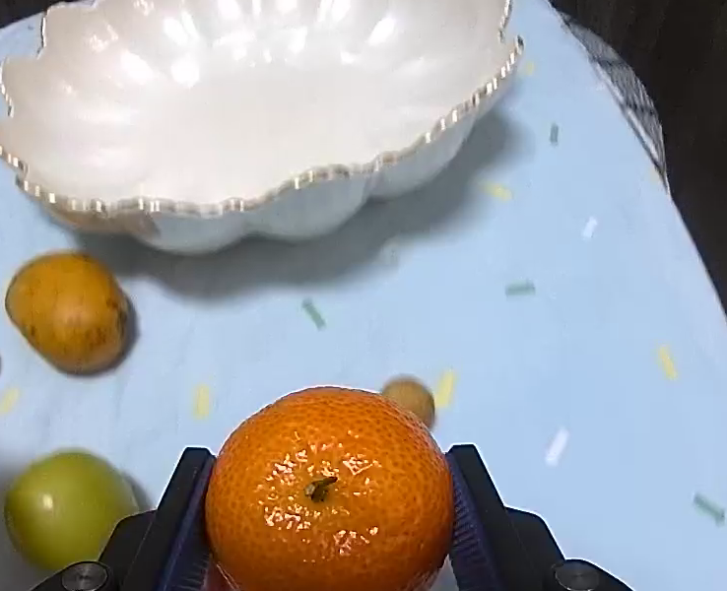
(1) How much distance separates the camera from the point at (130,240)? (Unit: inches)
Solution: 12 in.
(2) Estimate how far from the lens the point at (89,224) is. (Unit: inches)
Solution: 10 in.
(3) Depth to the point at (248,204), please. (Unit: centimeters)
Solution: 22 cm.
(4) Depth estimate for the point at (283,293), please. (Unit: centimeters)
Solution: 27 cm.
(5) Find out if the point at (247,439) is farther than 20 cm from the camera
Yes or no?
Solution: No.
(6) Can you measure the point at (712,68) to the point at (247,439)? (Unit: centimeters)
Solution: 57 cm.
